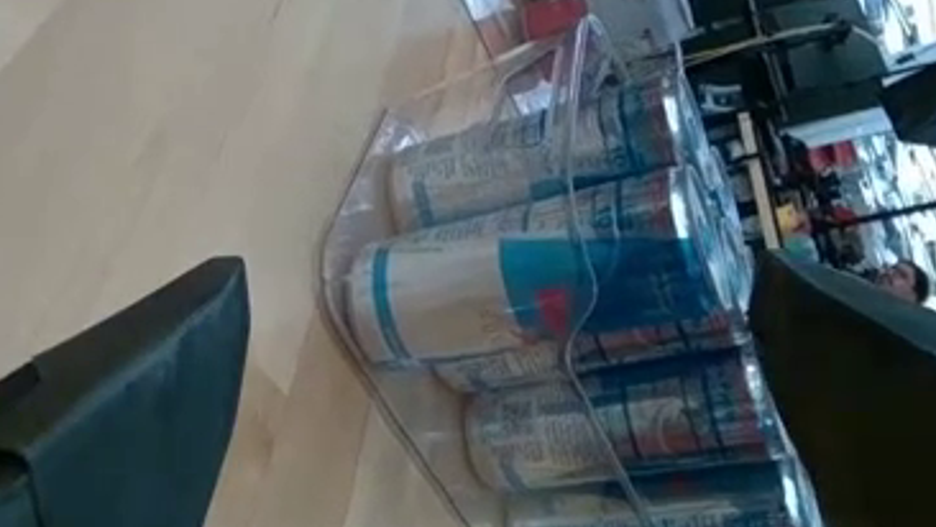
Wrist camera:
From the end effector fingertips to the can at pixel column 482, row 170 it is 24 centimeters.
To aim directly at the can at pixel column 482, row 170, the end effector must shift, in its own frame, down.
